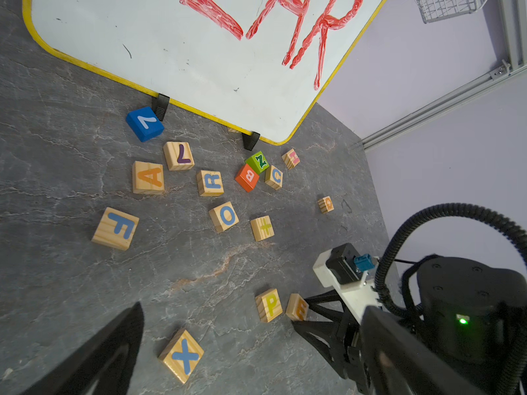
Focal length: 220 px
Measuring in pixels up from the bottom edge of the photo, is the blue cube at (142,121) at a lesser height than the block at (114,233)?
No.
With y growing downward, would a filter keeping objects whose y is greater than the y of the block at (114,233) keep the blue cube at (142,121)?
No.
